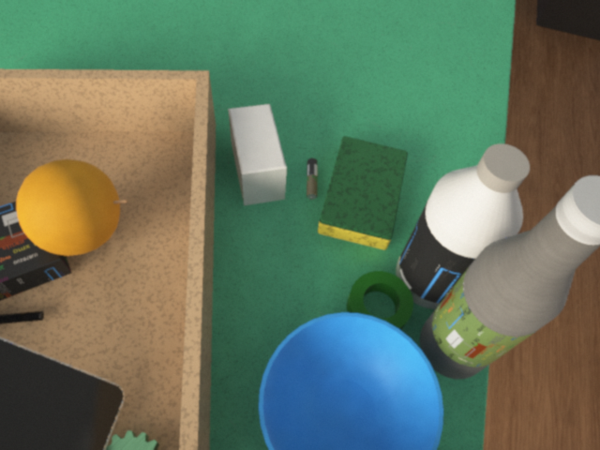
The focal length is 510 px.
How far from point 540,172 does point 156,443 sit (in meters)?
1.354

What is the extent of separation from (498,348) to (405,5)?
0.491 m

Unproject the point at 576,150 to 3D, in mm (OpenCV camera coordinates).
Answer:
(817, -221, 1484)

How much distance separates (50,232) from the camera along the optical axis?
38.8cm

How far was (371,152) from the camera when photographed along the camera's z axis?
1.670ft

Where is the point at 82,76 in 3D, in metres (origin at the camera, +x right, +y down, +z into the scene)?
(-0.195, -0.133, 0.471)

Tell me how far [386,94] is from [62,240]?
37.4 cm

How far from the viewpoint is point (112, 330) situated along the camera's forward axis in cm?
42.9

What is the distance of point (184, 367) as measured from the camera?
34.6 centimetres

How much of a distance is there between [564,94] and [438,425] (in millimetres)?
1552

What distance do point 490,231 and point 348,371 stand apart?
0.541ft

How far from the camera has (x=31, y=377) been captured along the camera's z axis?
359mm

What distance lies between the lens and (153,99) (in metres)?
0.497

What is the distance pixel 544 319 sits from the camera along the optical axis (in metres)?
0.305

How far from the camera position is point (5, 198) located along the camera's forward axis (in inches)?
19.14

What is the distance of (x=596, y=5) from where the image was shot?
163.9 cm

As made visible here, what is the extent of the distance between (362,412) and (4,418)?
249mm

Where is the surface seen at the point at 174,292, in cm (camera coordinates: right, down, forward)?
(-10.8, 5.9, 44.9)
